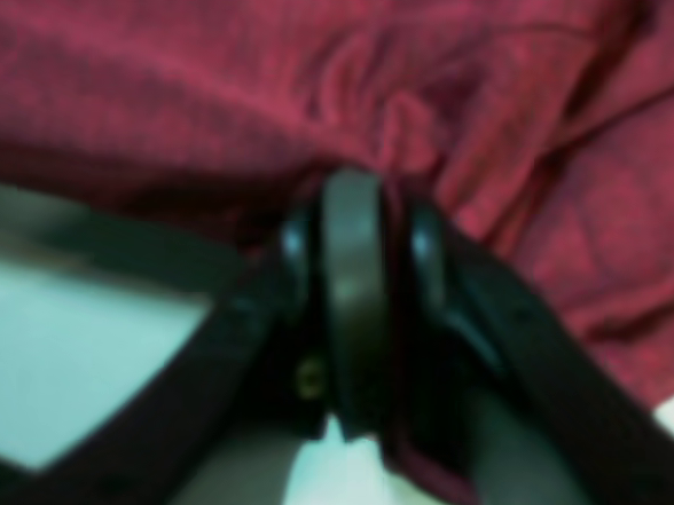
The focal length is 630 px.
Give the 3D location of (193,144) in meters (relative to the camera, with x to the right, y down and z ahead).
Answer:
(-0.030, -0.023, 0.138)

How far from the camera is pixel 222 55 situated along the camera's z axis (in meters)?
0.143

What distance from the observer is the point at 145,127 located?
139 mm

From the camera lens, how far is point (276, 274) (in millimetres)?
94

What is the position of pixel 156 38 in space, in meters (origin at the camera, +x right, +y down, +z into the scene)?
(-0.039, -0.047, 0.144)

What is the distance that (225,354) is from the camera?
3.04 inches

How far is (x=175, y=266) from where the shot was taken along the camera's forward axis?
161 millimetres

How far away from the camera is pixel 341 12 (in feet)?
0.468

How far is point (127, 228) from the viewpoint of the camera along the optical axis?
0.164m

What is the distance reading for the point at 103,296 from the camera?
0.533 ft

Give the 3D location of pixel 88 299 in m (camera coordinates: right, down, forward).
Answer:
(-0.062, 0.012, 0.163)

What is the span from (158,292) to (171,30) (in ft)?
0.204

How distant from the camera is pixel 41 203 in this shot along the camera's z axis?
0.546 feet
